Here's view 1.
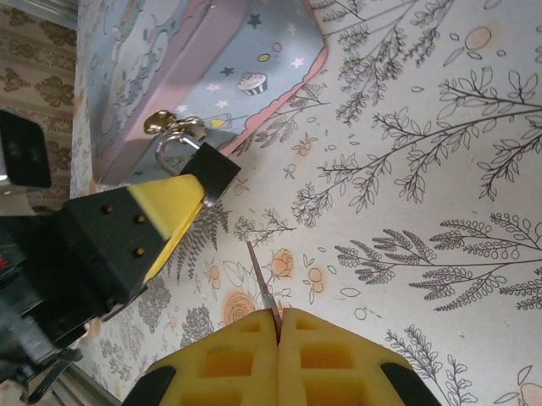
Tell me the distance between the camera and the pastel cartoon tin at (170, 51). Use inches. 6 in
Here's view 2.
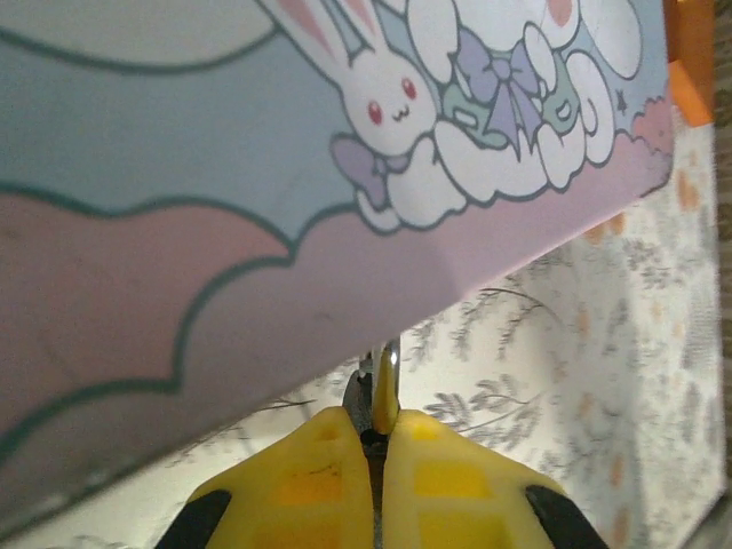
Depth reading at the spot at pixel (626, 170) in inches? 4 in
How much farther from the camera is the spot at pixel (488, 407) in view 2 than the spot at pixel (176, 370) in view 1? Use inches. 5 in
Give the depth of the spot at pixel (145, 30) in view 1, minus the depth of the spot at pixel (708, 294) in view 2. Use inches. -11 in
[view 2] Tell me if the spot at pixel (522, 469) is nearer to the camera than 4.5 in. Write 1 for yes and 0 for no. 1
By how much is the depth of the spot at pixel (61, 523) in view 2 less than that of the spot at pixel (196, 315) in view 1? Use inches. 7 in
